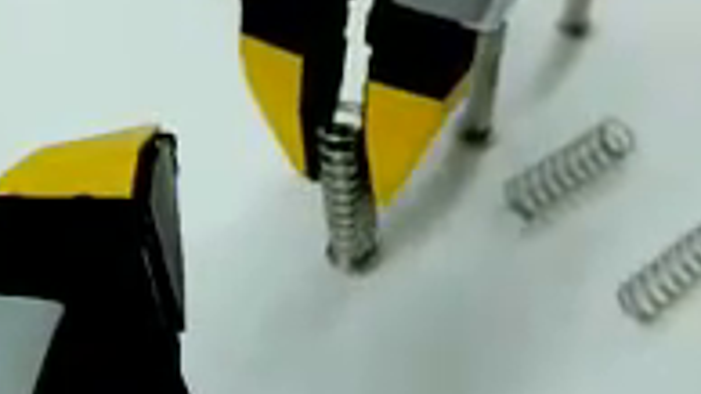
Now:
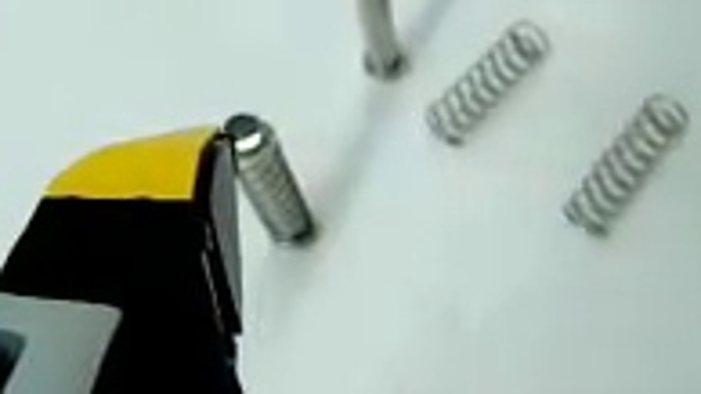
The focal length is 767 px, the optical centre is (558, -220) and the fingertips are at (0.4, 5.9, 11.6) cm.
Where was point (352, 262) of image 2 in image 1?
[408, 301]
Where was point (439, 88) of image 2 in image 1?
[523, 165]
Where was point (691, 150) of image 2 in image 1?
out of view
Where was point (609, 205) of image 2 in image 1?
[663, 298]
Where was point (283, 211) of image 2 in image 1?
[352, 237]
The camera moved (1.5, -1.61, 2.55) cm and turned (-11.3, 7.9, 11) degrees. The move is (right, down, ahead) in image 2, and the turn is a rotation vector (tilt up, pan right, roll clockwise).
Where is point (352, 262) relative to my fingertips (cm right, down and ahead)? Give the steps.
Same point in image 1: (408, 301)
Lens distortion: too large to triangulate
Depth by eye: about 19.2 cm
Right of the camera: about -6.2 cm
Down from the camera: about 14.5 cm
From the fingertips = (right, down, depth) - fingertips = (-6.2, 14.5, 19.2) - (0.4, 5.9, 11.6) = (-6.6, 8.6, 7.6) cm
Between the fingers? no
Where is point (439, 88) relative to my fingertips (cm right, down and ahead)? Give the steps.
Same point in image 1: (523, 165)
Lens distortion: too large to triangulate
Depth by eye: about 25.3 cm
Right of the camera: about -4.2 cm
Down from the camera: about 10.9 cm
From the fingertips = (right, down, depth) - fingertips = (-4.2, 10.9, 25.3) - (0.4, 5.9, 11.6) = (-4.6, 5.0, 13.7) cm
Between the fingers? no
